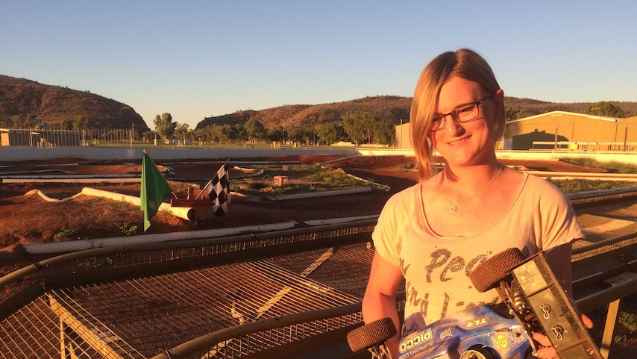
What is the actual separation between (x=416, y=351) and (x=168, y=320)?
2.22m

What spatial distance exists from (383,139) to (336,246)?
70.9m

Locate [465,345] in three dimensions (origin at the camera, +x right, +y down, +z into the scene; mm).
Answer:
(415, 467, 1225)

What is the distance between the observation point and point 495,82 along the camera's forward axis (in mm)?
1628

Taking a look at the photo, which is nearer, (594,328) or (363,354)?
(363,354)

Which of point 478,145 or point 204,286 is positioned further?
point 204,286

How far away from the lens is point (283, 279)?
136 inches

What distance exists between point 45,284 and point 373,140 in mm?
78317

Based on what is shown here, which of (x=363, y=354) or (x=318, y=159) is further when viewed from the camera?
(x=318, y=159)

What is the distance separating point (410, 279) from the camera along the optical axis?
166 centimetres

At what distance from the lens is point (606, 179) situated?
19.9 metres

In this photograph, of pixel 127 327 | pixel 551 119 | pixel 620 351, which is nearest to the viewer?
pixel 127 327

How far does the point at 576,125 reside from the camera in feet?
162

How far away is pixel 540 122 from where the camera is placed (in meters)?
52.4

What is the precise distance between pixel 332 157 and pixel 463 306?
137ft

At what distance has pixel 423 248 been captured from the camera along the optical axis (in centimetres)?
160

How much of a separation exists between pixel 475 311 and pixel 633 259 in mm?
4321

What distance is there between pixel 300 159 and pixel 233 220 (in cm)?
2970

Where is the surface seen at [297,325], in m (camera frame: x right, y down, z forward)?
(-0.12, 0.81, 2.42)

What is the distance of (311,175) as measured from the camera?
83.5 feet

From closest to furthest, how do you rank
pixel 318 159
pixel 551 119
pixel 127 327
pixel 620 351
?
pixel 127 327 < pixel 620 351 < pixel 318 159 < pixel 551 119

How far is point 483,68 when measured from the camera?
159 centimetres

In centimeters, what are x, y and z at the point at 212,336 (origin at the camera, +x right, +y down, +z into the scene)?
(-42, 62, 172)
